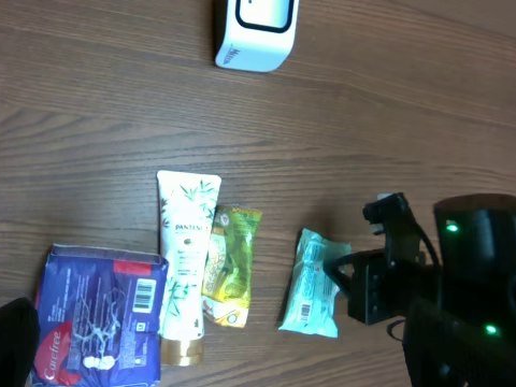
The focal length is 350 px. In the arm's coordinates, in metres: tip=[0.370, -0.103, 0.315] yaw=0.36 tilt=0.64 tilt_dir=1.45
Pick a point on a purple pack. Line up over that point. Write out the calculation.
Purple pack: pixel (100, 291)
Going straight down, the gripper lands at: (123, 252)
Error right in the image ≈ -0.022 m
Error up in the image ≈ -0.036 m
Image right, in the arm's axes = (cos(yaw), sin(yaw)) = (cos(0.36), sin(0.36)) = (0.936, 0.352)
Image up, in the arm's axes = (-sin(yaw), cos(yaw)) = (-0.352, 0.936)
Move = error right · image right + error up · image up = -0.022 · (0.936, 0.352) + (-0.036) · (-0.352, 0.936) = (-0.008, -0.041) m
Target = tip + move = (0.370, -0.103) + (-0.008, -0.041) = (0.362, -0.144) m
Length of the move = √((-0.008)² + (-0.041)²) = 0.042 m
Lined up before moving (within 0.02 m)? 0.042 ≥ 0.02, so no
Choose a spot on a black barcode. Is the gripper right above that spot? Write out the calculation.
Black barcode: pixel (145, 288)
Going straight down, the gripper lands at: (123, 252)
Error right in the image ≈ 0.021 m
Error up in the image ≈ -0.035 m
Image right, in the arm's axes = (cos(yaw), sin(yaw)) = (cos(0.36), sin(0.36)) = (0.936, 0.352)
Image up, in the arm's axes = (-sin(yaw), cos(yaw)) = (-0.352, 0.936)
Move = error right · image right + error up · image up = 0.021 · (0.936, 0.352) + (-0.035) · (-0.352, 0.936) = (0.032, -0.025) m
Target = tip + move = (0.370, -0.103) + (0.032, -0.025) = (0.402, -0.128) m
Length of the move = √(0.032² + (-0.025)²) = 0.041 m
Lined up (within 0.02 m)? 0.041 ≥ 0.02, so no
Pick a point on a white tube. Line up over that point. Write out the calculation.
White tube: pixel (188, 189)
Going straight down, the gripper lands at: (123, 252)
Error right in the image ≈ 0.073 m
Error up in the image ≈ 0.072 m
Image right, in the arm's axes = (cos(yaw), sin(yaw)) = (cos(0.36), sin(0.36)) = (0.936, 0.352)
Image up, in the arm's axes = (-sin(yaw), cos(yaw)) = (-0.352, 0.936)
Move = error right · image right + error up · image up = 0.073 · (0.936, 0.352) + 0.072 · (-0.352, 0.936) = (0.043, 0.093) m
Target = tip + move = (0.370, -0.103) + (0.043, 0.093) = (0.413, -0.010) m
Length of the move = √(0.043² + 0.093²) = 0.102 m
Lined up before moving (within 0.02 m)? 0.102 ≥ 0.02, so no
